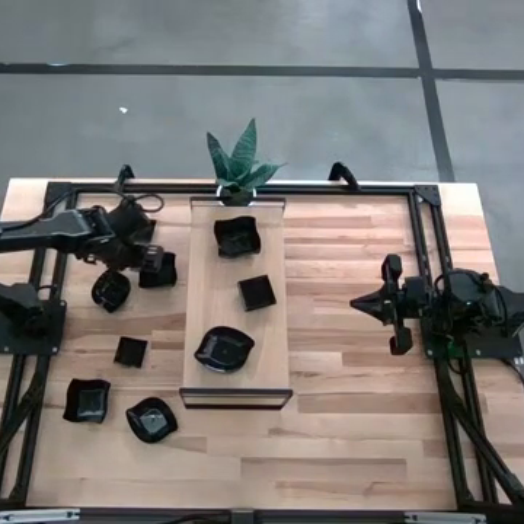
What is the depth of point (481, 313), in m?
0.823
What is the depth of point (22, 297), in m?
0.900
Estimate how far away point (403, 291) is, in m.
0.865
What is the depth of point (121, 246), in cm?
94.2
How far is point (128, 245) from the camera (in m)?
0.978
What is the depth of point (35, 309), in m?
0.912
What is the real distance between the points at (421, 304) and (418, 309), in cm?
0.9
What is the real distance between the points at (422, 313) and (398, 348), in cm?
7.7
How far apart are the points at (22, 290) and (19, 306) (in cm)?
3.5
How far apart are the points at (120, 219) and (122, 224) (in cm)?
1.3
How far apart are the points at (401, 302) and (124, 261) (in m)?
0.560
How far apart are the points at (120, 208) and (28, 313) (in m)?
0.276
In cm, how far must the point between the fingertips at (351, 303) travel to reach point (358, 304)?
1.5
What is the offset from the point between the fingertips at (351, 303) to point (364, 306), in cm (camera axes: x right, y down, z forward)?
2.1, 0.4, -1.3
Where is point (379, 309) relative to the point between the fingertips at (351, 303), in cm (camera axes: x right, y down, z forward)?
4.6, 0.9, -2.2
